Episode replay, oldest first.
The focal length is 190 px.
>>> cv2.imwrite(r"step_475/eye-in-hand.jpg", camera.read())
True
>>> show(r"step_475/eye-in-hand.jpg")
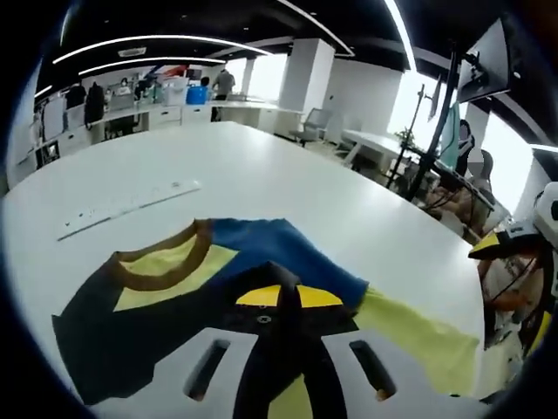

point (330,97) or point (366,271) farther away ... Point (330,97).
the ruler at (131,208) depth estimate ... 0.2 metres.
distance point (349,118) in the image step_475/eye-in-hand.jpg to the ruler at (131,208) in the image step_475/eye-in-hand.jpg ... 2.7 metres.
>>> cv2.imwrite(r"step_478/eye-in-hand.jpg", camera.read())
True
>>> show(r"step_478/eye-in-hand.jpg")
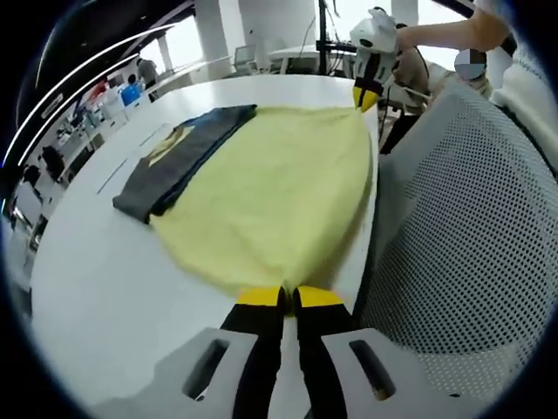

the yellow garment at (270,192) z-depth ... 0.2 metres.
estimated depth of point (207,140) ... 0.3 metres.
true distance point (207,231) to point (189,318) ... 0.1 metres.
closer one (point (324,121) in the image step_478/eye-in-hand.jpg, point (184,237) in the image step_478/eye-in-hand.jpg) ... Point (184,237) in the image step_478/eye-in-hand.jpg.
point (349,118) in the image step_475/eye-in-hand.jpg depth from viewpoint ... 2.3 metres.
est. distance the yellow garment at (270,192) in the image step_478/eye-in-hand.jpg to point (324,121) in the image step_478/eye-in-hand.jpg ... 0.2 metres.
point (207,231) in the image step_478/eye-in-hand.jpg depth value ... 0.2 metres.
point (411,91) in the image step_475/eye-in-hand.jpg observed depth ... 2.8 metres.
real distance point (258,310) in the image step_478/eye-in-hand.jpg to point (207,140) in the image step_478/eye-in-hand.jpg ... 0.3 metres.
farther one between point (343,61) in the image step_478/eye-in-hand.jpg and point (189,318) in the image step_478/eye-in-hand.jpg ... Point (343,61) in the image step_478/eye-in-hand.jpg.
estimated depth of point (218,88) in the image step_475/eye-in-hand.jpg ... 3.3 metres.
